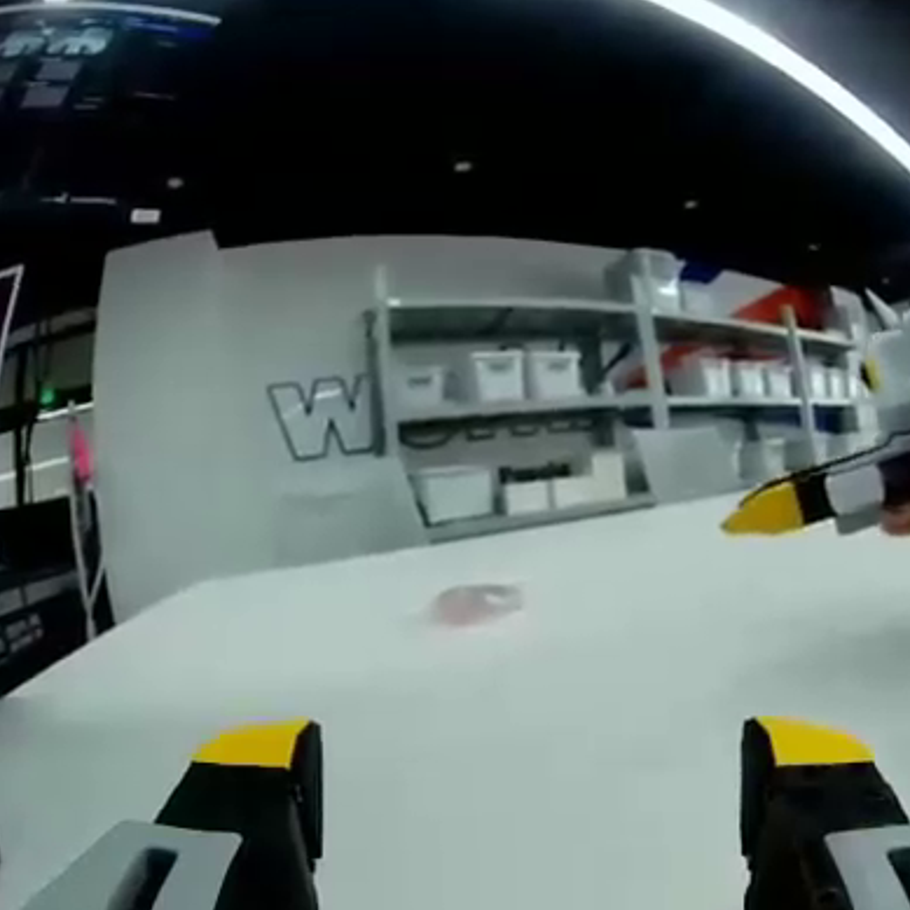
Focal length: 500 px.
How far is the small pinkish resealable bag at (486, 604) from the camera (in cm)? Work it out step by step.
Physical span ≈ 9.3 cm
Opposite edges: (433, 604), (522, 604)
Span in pixels = 522 - 433 = 89 px
Depth = focal length * physical span / span in pixels = 500 * 9.3 / 89 = 52.2 cm
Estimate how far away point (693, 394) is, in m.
3.233
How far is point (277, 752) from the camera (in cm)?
8.4
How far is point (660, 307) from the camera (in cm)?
296.1
